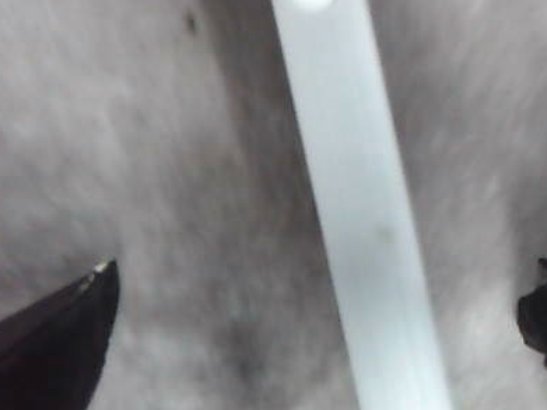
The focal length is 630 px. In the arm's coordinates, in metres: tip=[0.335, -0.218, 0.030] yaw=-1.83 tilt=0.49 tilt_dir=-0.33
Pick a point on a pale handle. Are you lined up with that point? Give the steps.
Pale handle: at (344, 170)
Spot straight below the gripper: (329, 301)
Gap right in the picture ~ 0.002 m
Gap up in the picture ~ 0.027 m
Picture right, in the arm's axes = (cos(yaw), sin(yaw)) = (cos(-1.83), sin(-1.83)) = (-0.256, -0.967)
Picture up, in the arm's axes = (-sin(yaw), cos(yaw)) = (0.967, -0.256)
Move = gap right * picture right + gap up * picture up = 0.002 * (-0.256, -0.967) + 0.027 * (0.967, -0.256) = (0.026, -0.009) m
Goal = tip + move = (0.335, -0.218) + (0.026, -0.009) = (0.361, -0.227) m
Distance to move = sqrt(0.026**2 + (-0.009)**2) = 0.028 m
Lined up (within 0.02 m)? 0.028 >= 0.02, so no
